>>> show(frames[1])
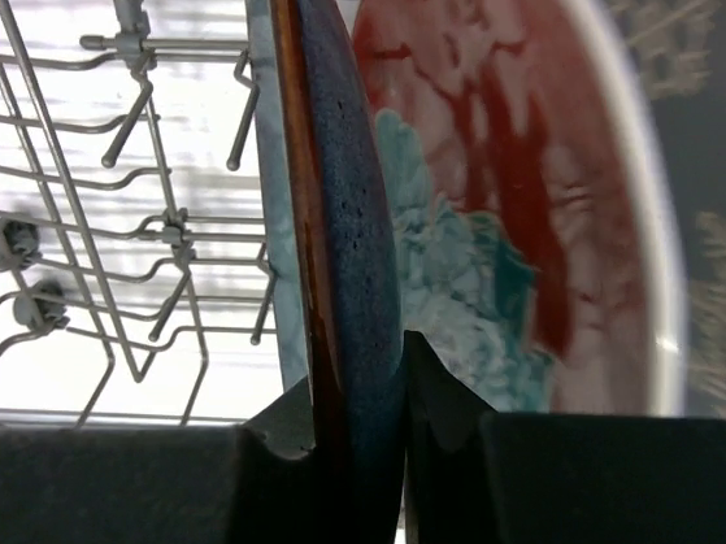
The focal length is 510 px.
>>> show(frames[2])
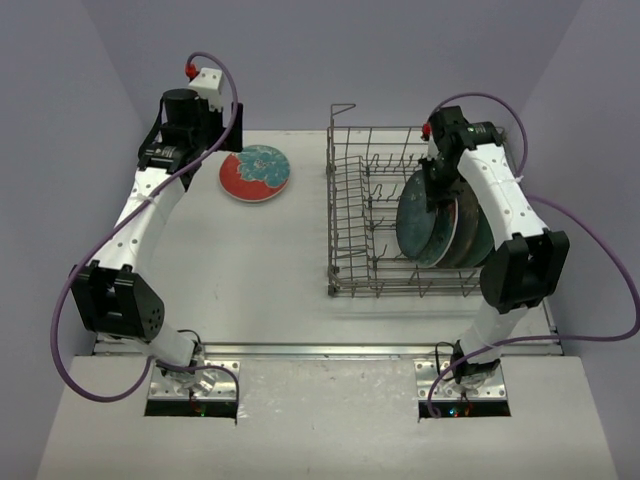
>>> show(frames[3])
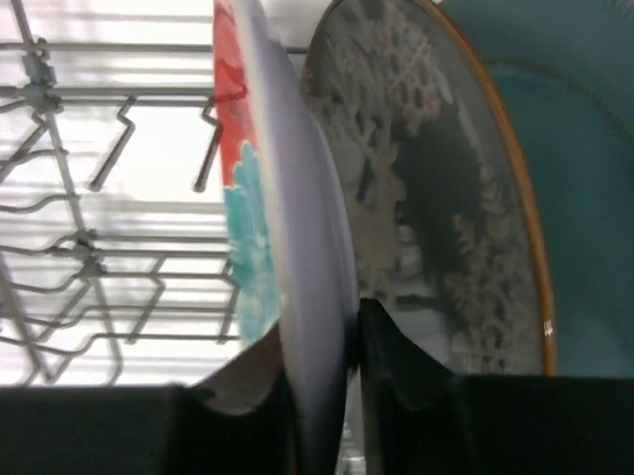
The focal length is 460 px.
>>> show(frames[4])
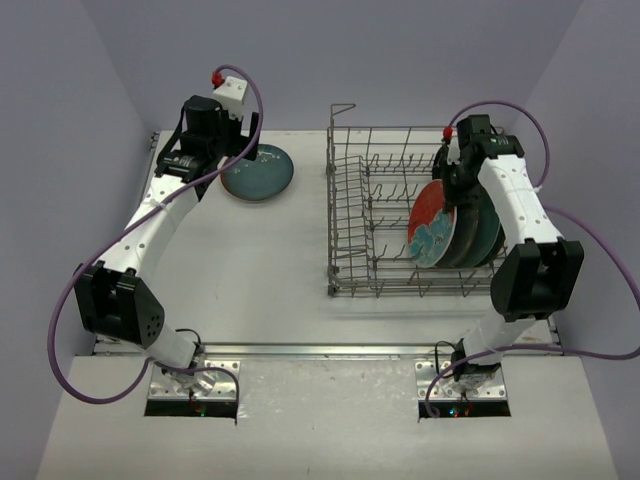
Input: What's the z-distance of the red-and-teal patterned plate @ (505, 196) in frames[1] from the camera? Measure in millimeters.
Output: Approximately 141 mm
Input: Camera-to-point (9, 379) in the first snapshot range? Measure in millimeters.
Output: Approximately 406 mm
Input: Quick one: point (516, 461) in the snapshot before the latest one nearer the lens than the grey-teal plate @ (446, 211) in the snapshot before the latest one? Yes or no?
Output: Yes
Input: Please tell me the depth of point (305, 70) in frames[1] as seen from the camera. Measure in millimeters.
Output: Approximately 81 mm
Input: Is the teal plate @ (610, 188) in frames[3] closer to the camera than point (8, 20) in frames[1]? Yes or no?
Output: Yes
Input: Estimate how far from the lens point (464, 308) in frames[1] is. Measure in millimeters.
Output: Approximately 175 mm
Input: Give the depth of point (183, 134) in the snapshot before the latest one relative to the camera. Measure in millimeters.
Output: Approximately 286 mm
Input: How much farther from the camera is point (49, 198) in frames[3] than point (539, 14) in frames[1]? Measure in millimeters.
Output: 214 mm
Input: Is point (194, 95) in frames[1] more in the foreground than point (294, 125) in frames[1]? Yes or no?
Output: No
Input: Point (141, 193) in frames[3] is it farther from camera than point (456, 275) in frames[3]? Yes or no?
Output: Yes
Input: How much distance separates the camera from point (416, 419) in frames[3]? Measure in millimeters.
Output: Approximately 43 mm
